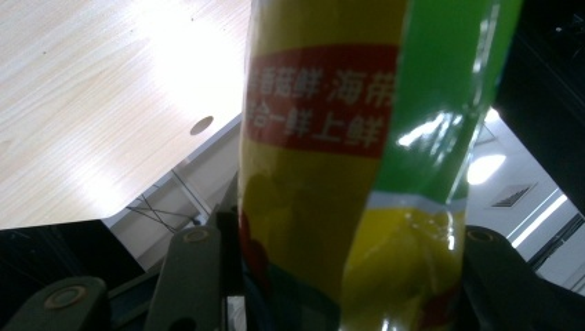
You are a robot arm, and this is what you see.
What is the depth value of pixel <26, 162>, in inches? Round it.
Roughly 12 in from the viewpoint.

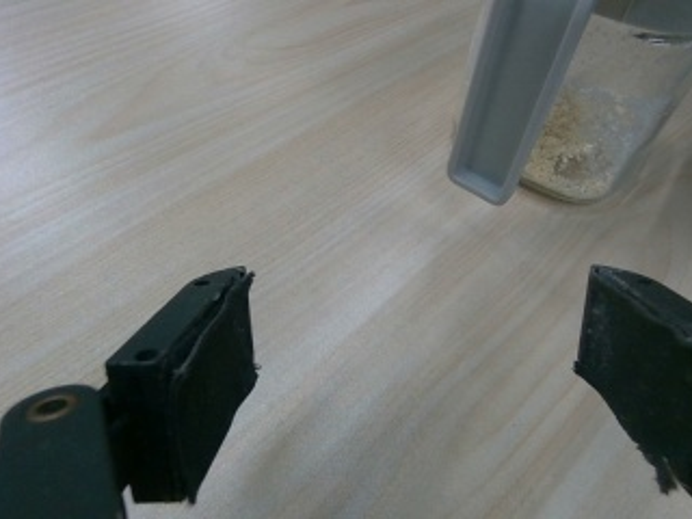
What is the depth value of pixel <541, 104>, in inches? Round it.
Roughly 5 in from the viewpoint.

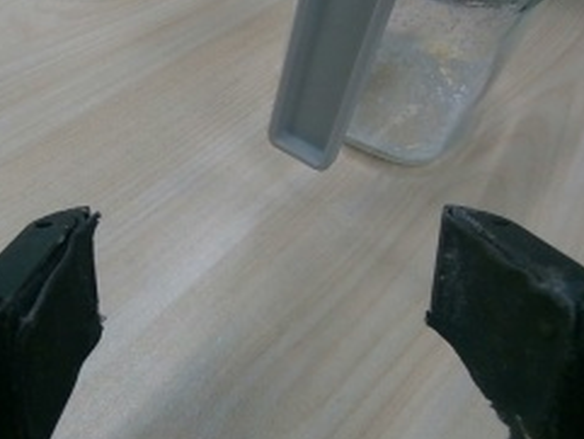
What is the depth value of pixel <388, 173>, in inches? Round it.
Roughly 8 in from the viewpoint.

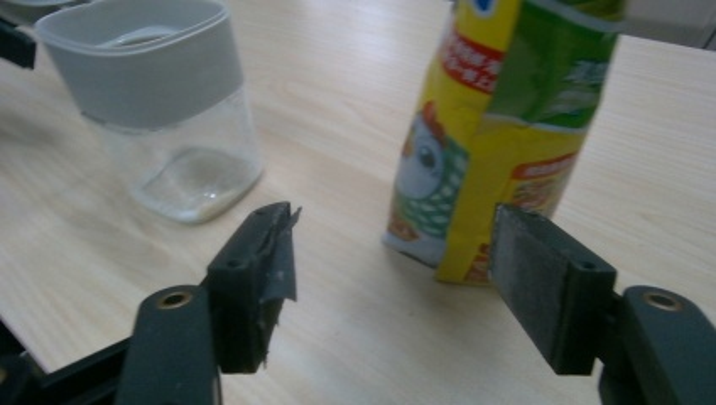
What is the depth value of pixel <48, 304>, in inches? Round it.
Roughly 7 in from the viewpoint.

